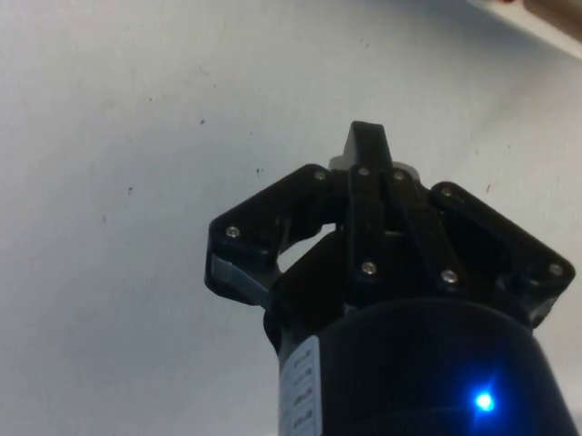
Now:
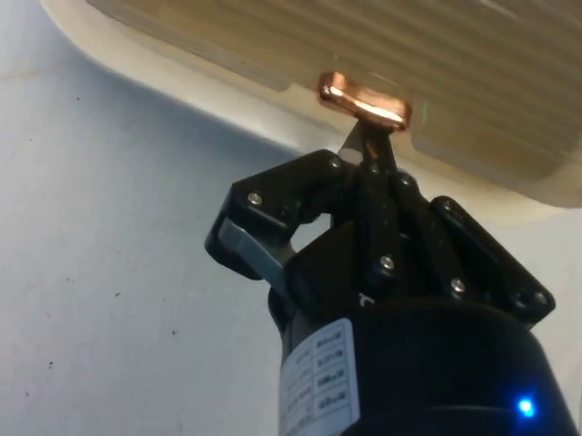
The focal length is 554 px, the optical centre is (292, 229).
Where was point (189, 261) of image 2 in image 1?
[282, 93]
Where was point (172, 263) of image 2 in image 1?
[263, 93]
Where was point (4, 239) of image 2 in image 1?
[80, 47]
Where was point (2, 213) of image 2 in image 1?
[78, 15]
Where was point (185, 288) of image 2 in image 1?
[274, 123]
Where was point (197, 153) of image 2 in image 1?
out of view
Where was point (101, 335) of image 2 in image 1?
[183, 166]
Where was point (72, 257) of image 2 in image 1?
[155, 75]
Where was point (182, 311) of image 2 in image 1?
[269, 148]
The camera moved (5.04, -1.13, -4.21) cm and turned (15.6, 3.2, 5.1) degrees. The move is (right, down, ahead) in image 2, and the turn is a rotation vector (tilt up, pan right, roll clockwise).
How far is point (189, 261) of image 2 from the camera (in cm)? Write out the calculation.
Match in image 1: (282, 93)
Lens distortion: small
With the camera's turn undone = (282, 93) rotated by (-15.6, -3.2, -5.1) degrees = (246, 249)
Disparity in x = 246 − 189 = 57 px
Pixels from centre = 246 − 292 = -46 px
Depth = (focal length × move right − pixels from centre × move ahead) ÷ disparity = (554 × 5.04 − (-46) × (-4.21)) ÷ 57 = (2792.16 − 193.66) ÷ 57 = 2598.5 ÷ 57 = 45.6 cm
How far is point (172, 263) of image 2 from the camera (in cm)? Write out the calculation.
Match in image 1: (263, 93)
Lens distortion: small
With the camera's turn undone = (263, 93) rotated by (-15.6, -3.2, -5.1) degrees = (228, 250)
Disparity in x = 228 − 172 = 56 px
Pixels from centre = 228 − 292 = -64 px
Depth = (focal length × move right − pixels from centre × move ahead) ÷ disparity = (554 × 5.04 − (-64) × (-4.21)) ÷ 56 = (2792.16 − 269.44) ÷ 56 = 2522.72 ÷ 56 = 45.0 cm
